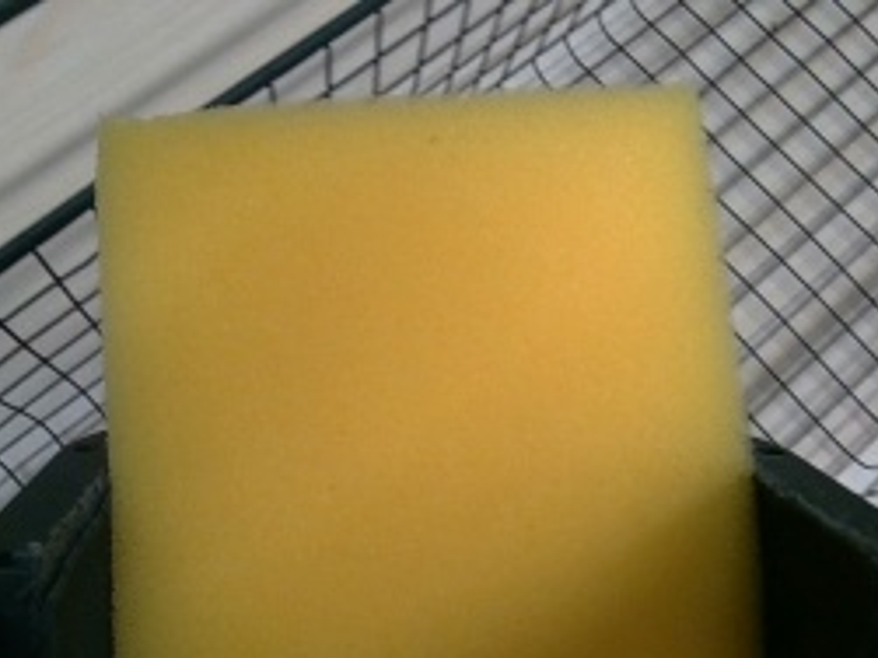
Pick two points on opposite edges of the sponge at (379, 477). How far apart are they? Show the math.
Real size ≈ 6.1 cm
Endpoints: (112, 489), (745, 462)
Size in the image = √((745 − 112)² + (489 − 462)²) = 634 px
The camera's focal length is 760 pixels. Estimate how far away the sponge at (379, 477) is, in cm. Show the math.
Depth = focal length × real size ÷ size in the image = 760 × 6.1 ÷ 634 = 7.3 cm
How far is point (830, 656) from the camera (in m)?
0.067
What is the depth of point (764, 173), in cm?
21.8
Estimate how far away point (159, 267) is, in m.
0.072
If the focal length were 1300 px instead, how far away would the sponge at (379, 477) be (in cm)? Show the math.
Depth = focal length × real size ÷ size in the image = 1300 × 6.1 ÷ 634 = 12.5 cm
